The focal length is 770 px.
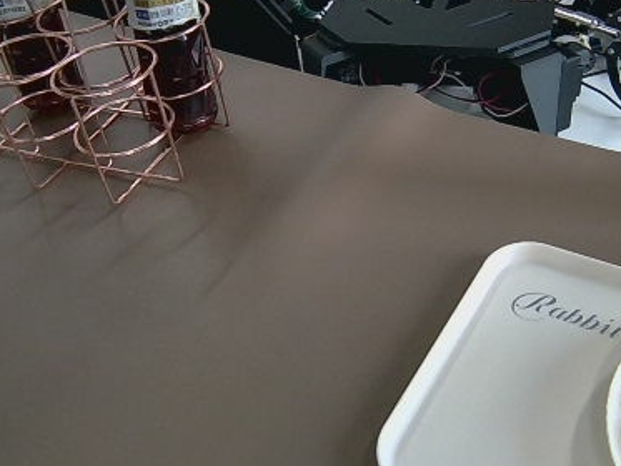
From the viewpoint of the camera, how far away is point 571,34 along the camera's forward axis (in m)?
0.865

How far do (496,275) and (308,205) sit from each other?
0.572 feet

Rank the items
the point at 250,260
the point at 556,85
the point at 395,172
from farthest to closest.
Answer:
the point at 556,85
the point at 395,172
the point at 250,260

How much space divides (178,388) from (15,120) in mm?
422

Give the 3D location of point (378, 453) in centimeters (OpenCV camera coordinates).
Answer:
(4.1, 13.1, 45.9)

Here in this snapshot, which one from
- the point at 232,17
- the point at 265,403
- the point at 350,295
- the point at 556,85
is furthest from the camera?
the point at 232,17

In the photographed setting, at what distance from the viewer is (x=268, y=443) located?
1.608ft

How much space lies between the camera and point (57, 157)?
0.755m

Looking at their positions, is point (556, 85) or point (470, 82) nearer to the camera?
point (556, 85)

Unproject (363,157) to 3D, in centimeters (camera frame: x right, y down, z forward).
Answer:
(4.8, -6.8, 68.5)

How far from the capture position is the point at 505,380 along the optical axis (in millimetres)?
494

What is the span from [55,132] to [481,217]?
1.453ft

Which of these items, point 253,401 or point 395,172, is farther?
point 395,172

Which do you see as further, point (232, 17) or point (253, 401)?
point (232, 17)

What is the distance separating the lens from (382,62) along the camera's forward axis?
79.5cm

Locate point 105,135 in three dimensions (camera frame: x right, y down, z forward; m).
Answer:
(-0.202, -0.097, 0.769)

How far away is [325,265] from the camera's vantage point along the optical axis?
1.958 ft

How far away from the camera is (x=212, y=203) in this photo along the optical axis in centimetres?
67.1

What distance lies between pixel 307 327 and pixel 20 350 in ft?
0.700

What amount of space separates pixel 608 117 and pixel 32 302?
62.4cm

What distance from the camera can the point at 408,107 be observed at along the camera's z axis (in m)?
0.725

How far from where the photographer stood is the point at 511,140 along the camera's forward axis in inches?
26.46

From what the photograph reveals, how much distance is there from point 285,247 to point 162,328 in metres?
0.115
